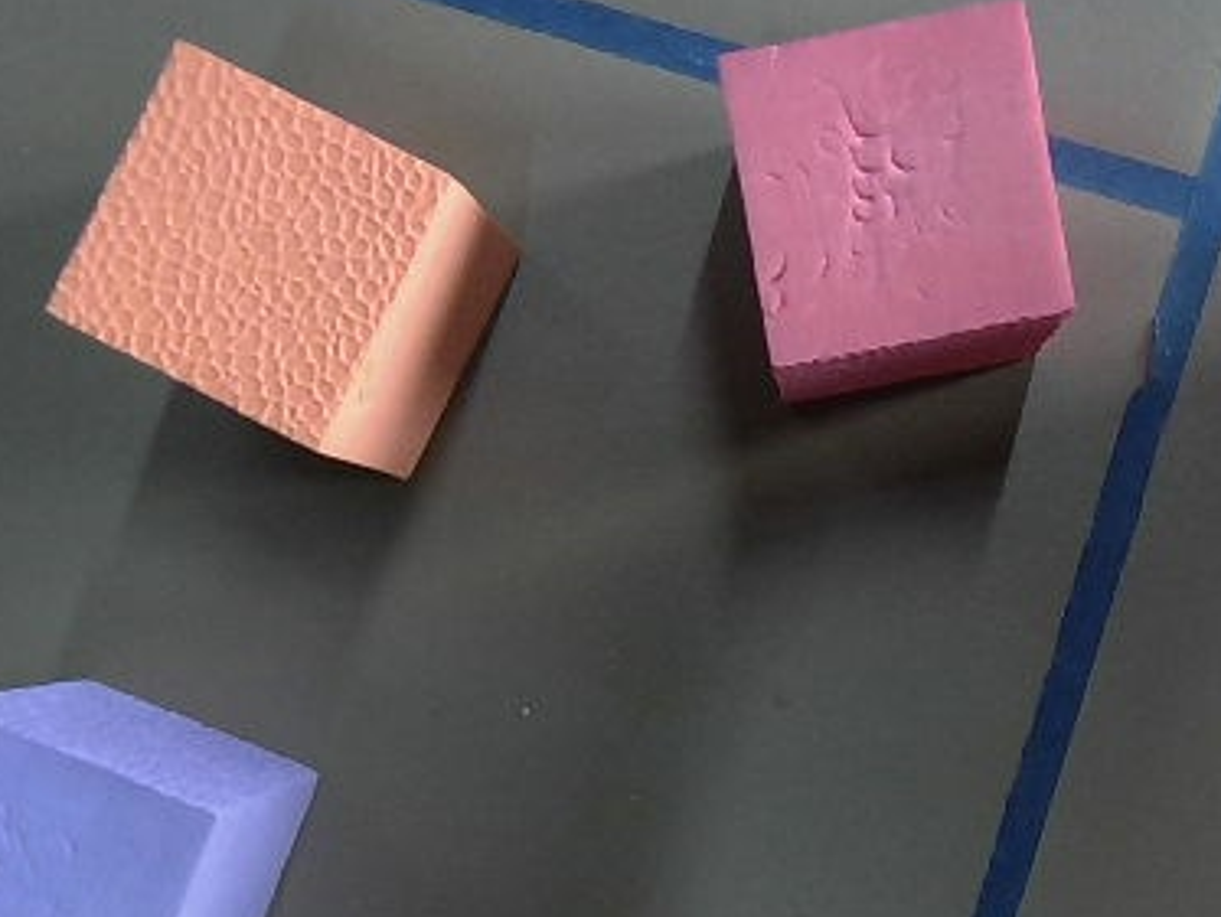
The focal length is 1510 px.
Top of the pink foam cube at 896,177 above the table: 0.058 m.
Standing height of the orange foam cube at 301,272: 0.061 m.
